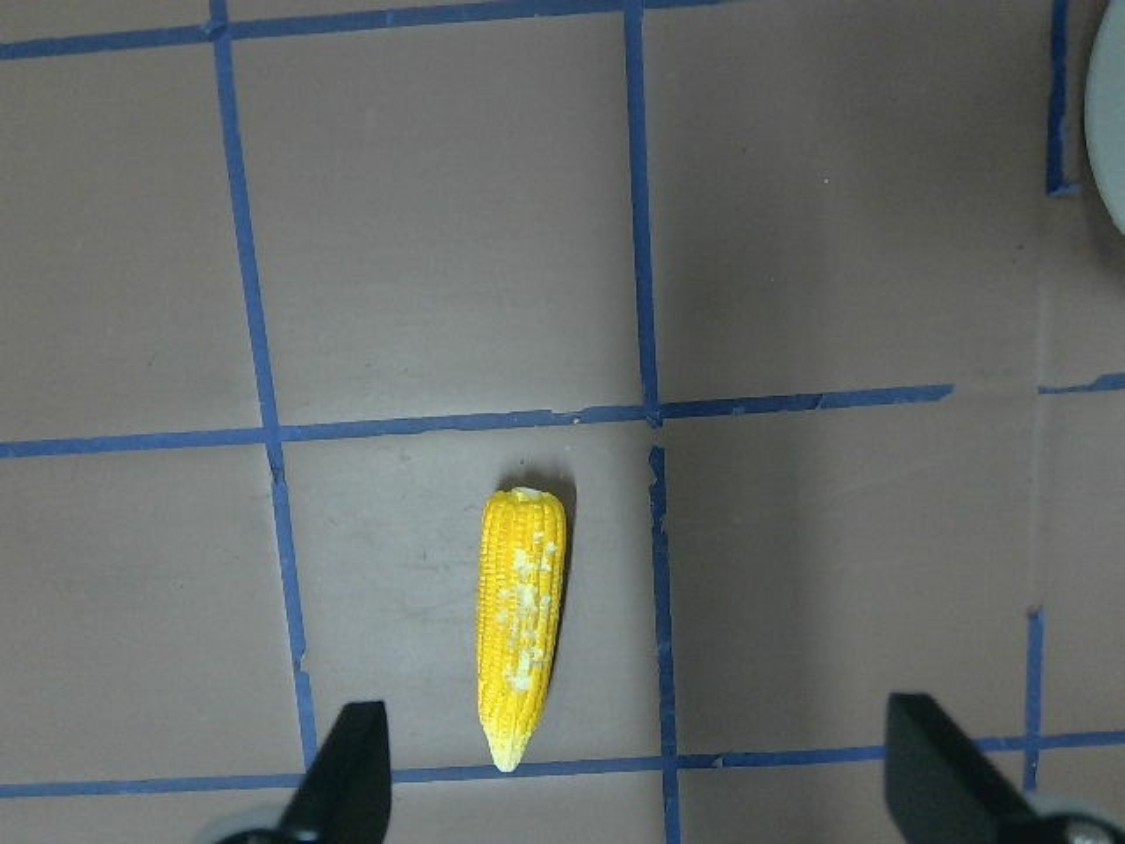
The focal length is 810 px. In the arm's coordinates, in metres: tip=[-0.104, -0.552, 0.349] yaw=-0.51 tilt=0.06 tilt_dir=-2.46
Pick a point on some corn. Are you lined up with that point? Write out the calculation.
Corn: pixel (524, 519)
Where the gripper would land: (599, 428)
Gap right in the picture ~ -0.044 m
Gap up in the picture ~ -0.048 m
Picture right, in the arm's axes = (cos(yaw), sin(yaw)) = (cos(-0.51), sin(-0.51)) = (0.873, -0.488)
Picture up, in the arm's axes = (-sin(yaw), cos(yaw)) = (0.488, 0.873)
Move = gap right * picture right + gap up * picture up = -0.044 * (0.873, -0.488) + (-0.048) * (0.488, 0.873) = (-0.062, -0.020) m
Target = tip + move = (-0.104, -0.552) + (-0.062, -0.020) = (-0.166, -0.572) m
Length of the move = sqrt((-0.062)**2 + (-0.020)**2) = 0.065 m
Lined up (within 0.02 m)? 0.065 >= 0.02, so no
